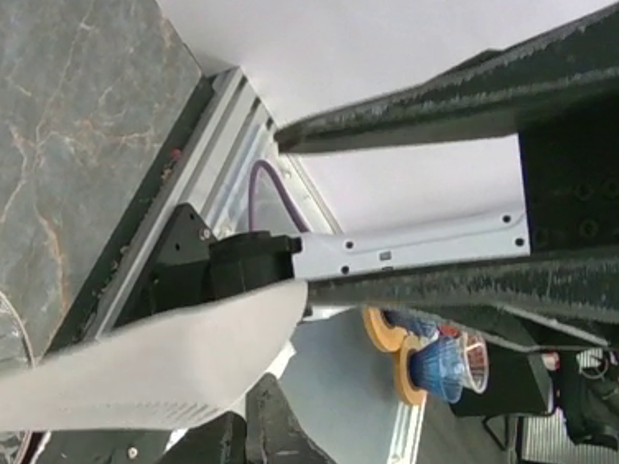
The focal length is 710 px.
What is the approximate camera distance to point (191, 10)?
2.379 ft

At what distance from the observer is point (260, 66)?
2.611 ft

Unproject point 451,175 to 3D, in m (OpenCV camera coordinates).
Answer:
(0.161, -0.063, 0.837)

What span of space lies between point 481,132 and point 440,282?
0.04 m

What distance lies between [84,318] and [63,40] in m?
0.23

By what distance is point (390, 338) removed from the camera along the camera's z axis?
95.6 cm

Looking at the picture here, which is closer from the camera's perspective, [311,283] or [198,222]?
[311,283]

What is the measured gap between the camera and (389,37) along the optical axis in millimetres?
736

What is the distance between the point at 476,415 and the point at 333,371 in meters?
3.04

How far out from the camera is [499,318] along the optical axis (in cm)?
18.3

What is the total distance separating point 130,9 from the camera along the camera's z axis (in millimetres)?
662

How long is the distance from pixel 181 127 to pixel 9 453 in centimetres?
46.2

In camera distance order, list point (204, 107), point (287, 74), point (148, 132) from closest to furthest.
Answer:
point (148, 132) < point (204, 107) < point (287, 74)

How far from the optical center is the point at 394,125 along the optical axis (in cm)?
14.8

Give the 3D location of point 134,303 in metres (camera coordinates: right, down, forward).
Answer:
(-0.146, 0.059, 0.577)

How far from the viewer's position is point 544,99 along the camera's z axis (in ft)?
0.47

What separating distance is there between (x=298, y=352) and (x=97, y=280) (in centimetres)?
30.4

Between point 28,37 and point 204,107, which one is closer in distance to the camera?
point 28,37

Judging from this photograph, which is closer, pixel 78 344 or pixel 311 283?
pixel 311 283

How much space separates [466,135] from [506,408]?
11.967 ft

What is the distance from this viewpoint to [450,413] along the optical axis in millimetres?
3600

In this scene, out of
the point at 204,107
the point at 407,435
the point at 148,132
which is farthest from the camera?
the point at 407,435

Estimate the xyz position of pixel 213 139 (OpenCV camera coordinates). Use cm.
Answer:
(-10.0, -9.4, 73.4)
